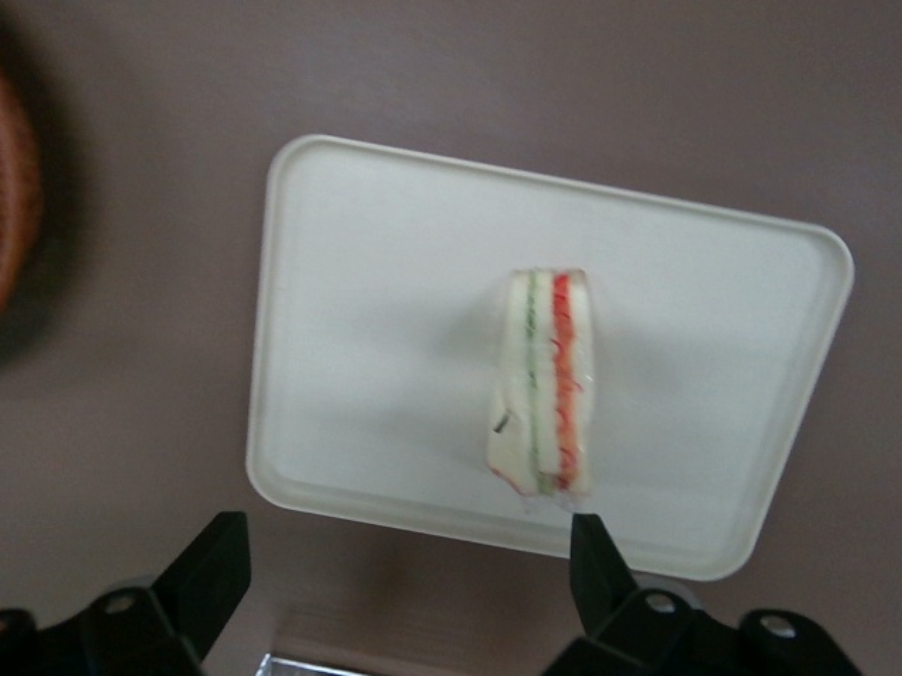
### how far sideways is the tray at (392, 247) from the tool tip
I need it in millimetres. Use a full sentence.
The off-center distance of the tray from the gripper centerline is 28 mm to the left.

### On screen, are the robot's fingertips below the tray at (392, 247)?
Yes.

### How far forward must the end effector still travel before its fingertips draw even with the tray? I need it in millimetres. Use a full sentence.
Looking down the gripper's axis, the fingertips are behind the tray by 217 mm.

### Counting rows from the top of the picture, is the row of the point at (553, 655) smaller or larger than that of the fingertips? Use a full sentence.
The row number is larger for the point at (553, 655).

